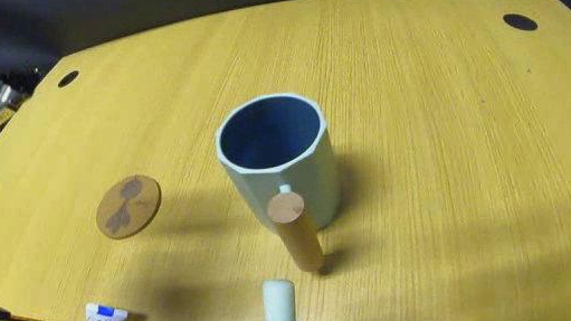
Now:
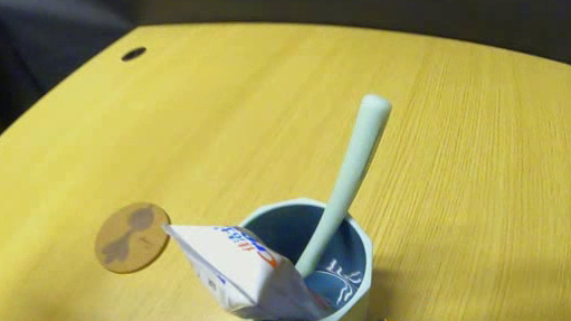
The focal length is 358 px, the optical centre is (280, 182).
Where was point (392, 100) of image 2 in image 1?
[305, 46]
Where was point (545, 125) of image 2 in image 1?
[433, 34]
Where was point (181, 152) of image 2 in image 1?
[146, 131]
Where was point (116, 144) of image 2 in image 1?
[86, 145]
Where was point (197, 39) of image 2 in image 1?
[121, 50]
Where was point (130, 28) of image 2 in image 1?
[55, 60]
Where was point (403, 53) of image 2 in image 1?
[301, 14]
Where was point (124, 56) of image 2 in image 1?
[60, 83]
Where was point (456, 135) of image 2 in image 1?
[361, 57]
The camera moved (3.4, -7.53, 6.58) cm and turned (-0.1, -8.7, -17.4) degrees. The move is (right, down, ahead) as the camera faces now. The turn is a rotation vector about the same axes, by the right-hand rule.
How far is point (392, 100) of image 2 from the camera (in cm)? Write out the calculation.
Match in image 1: (305, 46)
Lens distortion: too large to triangulate
Depth ≈ 37.5 cm
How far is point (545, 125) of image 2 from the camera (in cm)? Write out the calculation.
Match in image 1: (433, 34)
Lens distortion: too large to triangulate
Depth ≈ 30.3 cm
